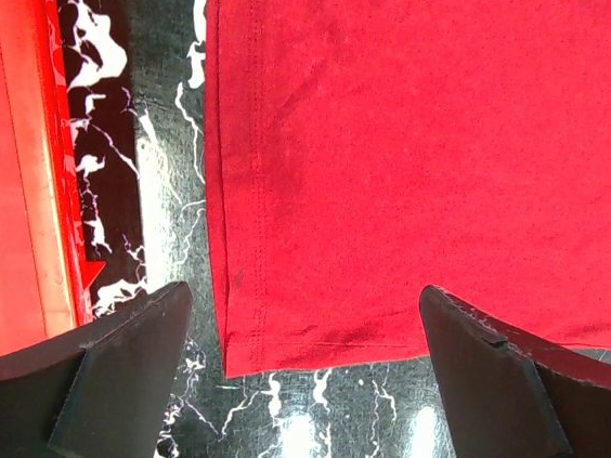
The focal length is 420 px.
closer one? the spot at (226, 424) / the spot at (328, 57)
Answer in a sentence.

It looks like the spot at (328, 57) is nearer.

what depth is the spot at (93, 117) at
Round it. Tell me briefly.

23 cm, roughly.

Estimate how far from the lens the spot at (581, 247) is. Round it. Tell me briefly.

Roughly 30 cm from the viewpoint.

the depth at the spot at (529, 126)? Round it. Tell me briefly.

Approximately 27 cm.

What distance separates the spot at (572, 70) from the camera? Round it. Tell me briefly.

27 cm from the camera.

